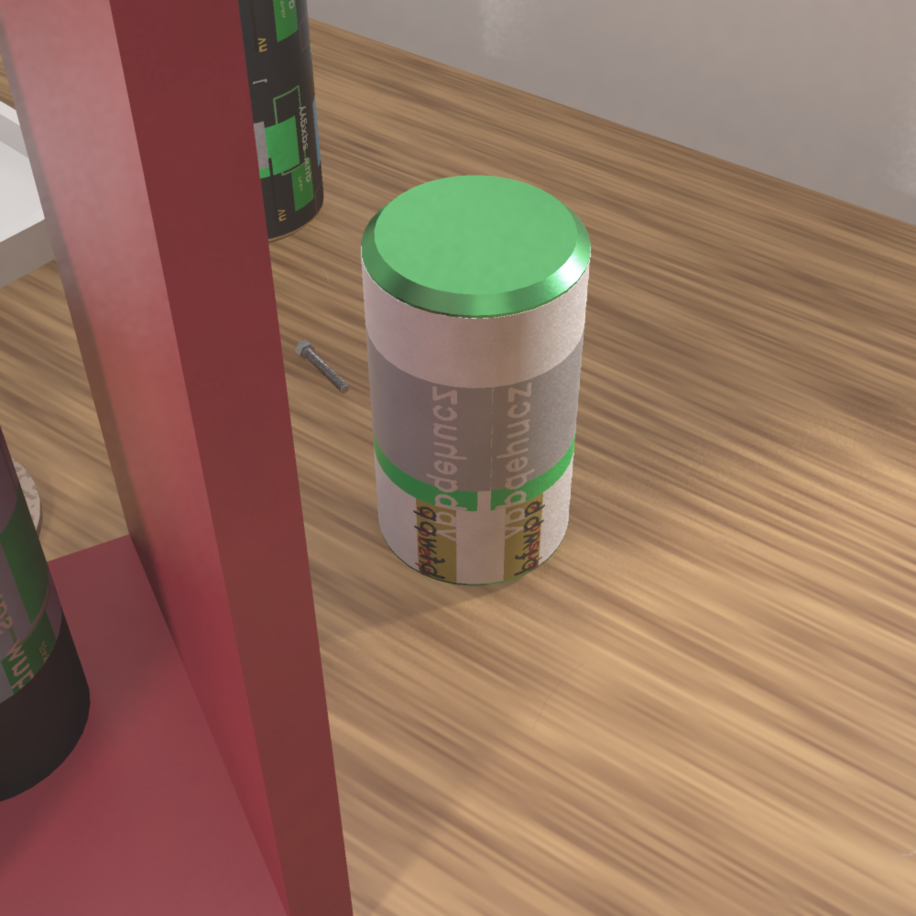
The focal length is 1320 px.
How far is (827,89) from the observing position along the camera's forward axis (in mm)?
633

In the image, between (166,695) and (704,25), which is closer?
(166,695)

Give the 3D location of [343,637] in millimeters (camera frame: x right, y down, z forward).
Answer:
(-37, 58, 428)

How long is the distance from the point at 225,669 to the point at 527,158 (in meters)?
0.397

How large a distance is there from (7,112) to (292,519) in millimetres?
456

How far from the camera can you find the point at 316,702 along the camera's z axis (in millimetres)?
279

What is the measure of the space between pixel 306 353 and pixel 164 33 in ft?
1.160

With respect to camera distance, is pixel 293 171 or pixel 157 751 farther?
pixel 293 171

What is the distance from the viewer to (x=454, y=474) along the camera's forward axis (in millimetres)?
401

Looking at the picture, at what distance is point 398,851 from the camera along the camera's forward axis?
374 millimetres

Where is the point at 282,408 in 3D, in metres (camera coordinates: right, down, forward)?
(-0.029, -0.008, 0.220)

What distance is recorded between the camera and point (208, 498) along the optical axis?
0.226 meters

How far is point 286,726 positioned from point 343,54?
1.640 ft

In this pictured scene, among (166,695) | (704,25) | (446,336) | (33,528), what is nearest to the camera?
(33,528)

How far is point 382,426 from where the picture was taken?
16.10 inches

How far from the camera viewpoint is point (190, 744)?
1.249ft

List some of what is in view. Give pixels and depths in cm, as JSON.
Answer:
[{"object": "bolt", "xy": [310, 354], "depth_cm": 52.0}]

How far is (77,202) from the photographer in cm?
26.6
